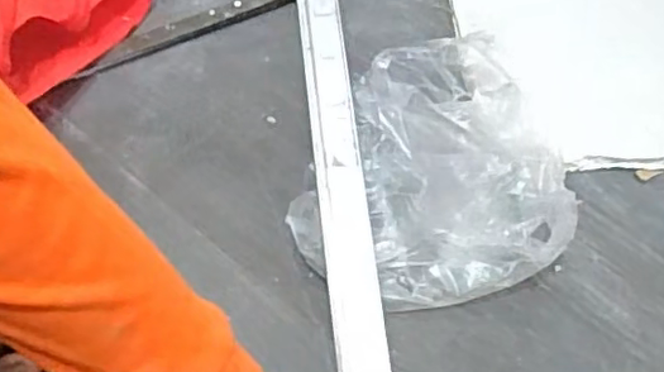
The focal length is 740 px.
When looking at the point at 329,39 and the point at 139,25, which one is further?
the point at 139,25

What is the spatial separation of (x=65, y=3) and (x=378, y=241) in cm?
36.0

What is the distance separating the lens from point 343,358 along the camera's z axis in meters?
0.54

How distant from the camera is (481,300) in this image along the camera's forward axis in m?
0.60

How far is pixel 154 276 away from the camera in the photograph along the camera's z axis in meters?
0.33

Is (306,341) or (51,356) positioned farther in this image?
(306,341)

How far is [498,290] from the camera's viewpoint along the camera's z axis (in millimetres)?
598

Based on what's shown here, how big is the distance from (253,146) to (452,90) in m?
0.19

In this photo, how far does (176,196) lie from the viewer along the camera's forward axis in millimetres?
655

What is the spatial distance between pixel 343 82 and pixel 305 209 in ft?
0.40

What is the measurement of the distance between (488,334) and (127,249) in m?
0.35

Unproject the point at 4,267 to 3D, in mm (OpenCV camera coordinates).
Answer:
(-123, 31, 280)

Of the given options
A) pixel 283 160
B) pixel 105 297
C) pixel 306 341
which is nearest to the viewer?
pixel 105 297

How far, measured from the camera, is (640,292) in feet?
2.01

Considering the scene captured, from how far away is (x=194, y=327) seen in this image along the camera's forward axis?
348 millimetres

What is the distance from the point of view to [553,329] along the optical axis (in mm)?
591

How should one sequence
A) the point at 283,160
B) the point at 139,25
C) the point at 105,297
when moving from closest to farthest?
1. the point at 105,297
2. the point at 283,160
3. the point at 139,25

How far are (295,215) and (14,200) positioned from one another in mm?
341

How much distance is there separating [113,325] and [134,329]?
1.1cm

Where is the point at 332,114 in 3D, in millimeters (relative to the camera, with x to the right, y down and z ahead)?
(0, -62, 646)

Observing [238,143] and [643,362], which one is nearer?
[643,362]

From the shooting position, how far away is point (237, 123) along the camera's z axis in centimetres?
69.1

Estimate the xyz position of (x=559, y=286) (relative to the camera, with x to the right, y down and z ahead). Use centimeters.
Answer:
(18.6, 8.2, 60.7)
